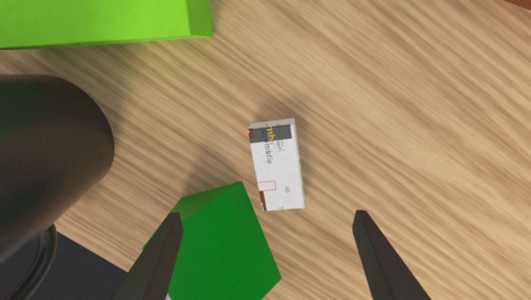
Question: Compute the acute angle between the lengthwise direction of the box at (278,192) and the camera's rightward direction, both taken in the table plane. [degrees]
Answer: 81°.

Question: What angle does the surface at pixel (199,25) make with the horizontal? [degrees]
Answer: 90°.

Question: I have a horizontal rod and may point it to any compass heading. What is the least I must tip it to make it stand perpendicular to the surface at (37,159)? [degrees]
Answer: 5°.

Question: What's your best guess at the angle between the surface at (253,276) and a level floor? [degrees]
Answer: 49°.

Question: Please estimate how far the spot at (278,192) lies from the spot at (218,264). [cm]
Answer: 6 cm.

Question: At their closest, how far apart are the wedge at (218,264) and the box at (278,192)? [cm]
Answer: 1 cm.

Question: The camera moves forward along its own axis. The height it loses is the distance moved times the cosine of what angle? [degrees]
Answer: 21°.

